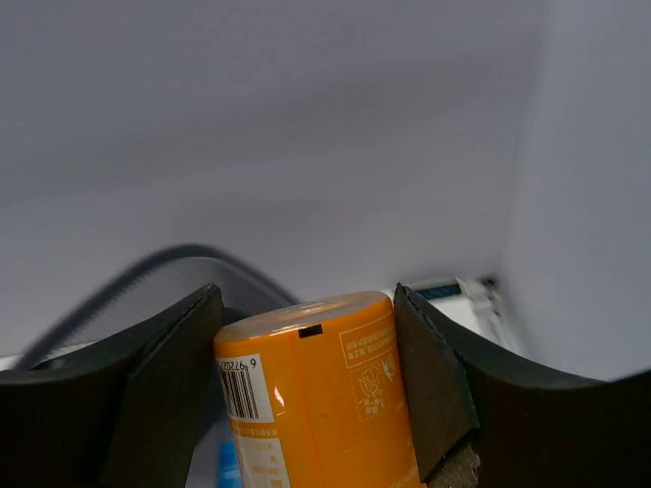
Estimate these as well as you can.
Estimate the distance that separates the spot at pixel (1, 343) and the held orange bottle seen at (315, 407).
32.5 in
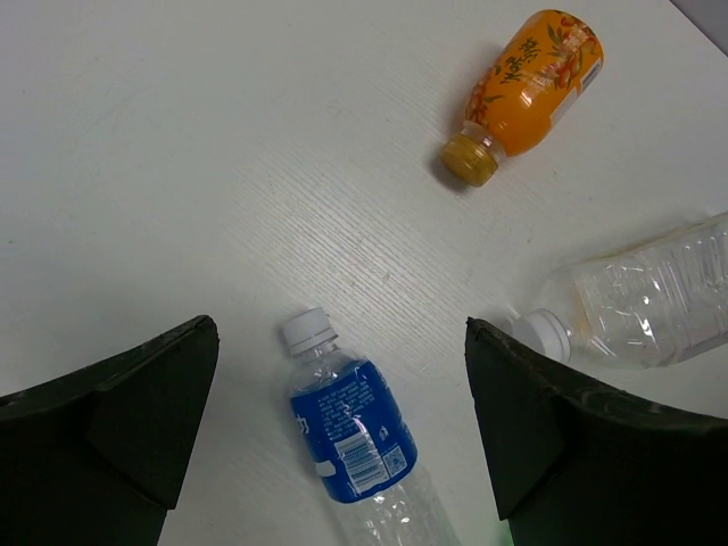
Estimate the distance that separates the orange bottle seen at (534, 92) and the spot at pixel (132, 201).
10.9 in
